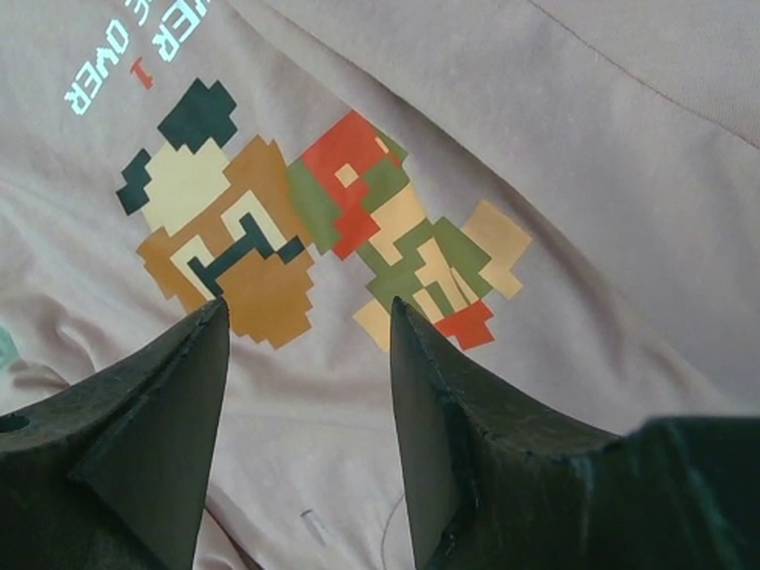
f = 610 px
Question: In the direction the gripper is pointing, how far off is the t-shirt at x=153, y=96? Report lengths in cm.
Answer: 13.9 cm more.

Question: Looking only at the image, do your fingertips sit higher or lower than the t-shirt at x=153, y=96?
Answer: In the image, the fingertips appear lower than the t-shirt at x=153, y=96.

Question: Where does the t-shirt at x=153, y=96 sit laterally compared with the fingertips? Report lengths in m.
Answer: Estimate: 0.073 m left.

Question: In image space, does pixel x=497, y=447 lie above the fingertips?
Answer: No.

